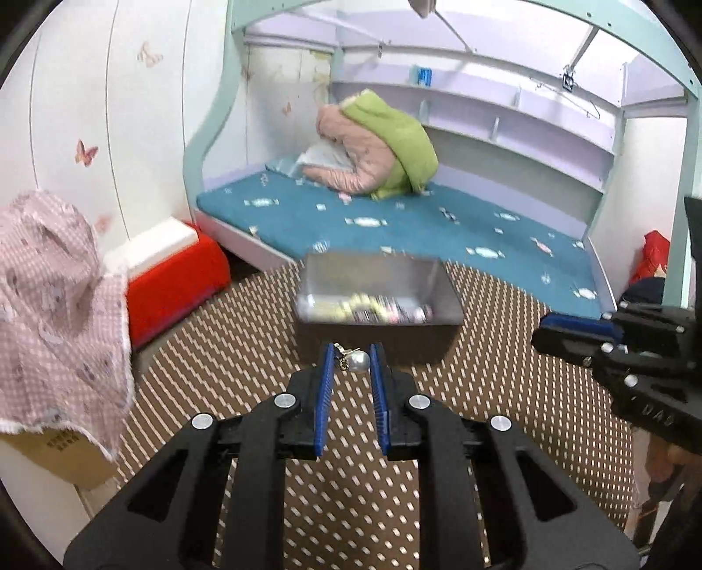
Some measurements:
Guess how far the spot at pixel (231, 303) is from the lens. In cm, please. 29.7cm
What's the camera's distance to the spot at pixel (533, 145) in cm? 110.6cm
how far away is the spot at pixel (466, 166) from the camera in this shot
In cm, please. 145.6cm
What is the true 3D distance from the spot at pixel (164, 390) to the spot at pixel (391, 287) in cm? 26.8cm
Could you tell me how far apart the spot at pixel (533, 145) and the spot at pixel (231, 303) really are in cm? 162.2cm
